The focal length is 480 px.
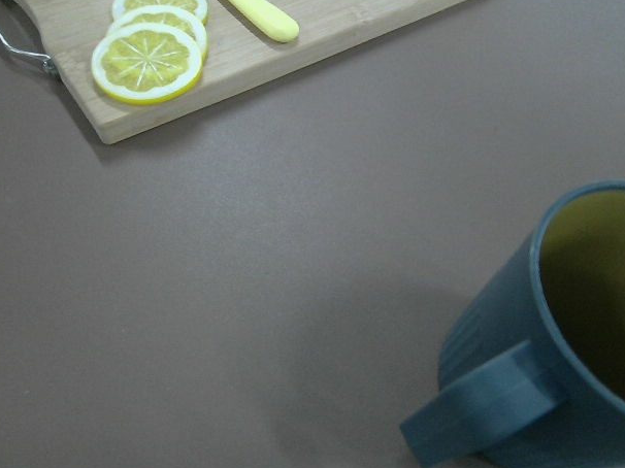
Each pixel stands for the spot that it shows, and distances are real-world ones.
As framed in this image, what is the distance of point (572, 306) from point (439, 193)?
0.304 ft

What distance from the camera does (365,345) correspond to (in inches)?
8.60

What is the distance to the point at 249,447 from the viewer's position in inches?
7.55

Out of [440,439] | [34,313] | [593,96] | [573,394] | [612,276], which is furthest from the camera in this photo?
[593,96]

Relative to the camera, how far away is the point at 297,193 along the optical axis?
0.852 feet

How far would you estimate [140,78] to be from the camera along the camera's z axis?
0.26 metres

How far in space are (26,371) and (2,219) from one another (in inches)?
3.17

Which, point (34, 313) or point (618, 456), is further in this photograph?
point (34, 313)

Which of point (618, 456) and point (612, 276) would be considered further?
point (612, 276)

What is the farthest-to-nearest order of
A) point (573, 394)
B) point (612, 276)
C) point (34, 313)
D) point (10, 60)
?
point (10, 60) → point (34, 313) → point (612, 276) → point (573, 394)

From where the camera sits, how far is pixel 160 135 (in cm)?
27.1

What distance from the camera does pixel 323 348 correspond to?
216mm

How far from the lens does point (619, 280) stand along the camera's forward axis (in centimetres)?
18.4

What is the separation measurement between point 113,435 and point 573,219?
190mm

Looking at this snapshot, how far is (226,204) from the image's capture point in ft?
0.82

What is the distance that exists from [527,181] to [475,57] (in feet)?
0.36

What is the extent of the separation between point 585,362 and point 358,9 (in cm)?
25.3

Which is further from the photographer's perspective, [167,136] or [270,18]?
[270,18]

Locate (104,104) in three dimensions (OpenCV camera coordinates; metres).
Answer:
(-0.110, -0.069, 0.256)

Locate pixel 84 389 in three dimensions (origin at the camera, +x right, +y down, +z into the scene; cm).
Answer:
(-9.4, 6.4, 19.8)

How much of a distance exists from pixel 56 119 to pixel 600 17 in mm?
404

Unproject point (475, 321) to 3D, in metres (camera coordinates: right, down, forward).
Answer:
(0.061, 0.032, 0.177)

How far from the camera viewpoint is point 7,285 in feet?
0.72
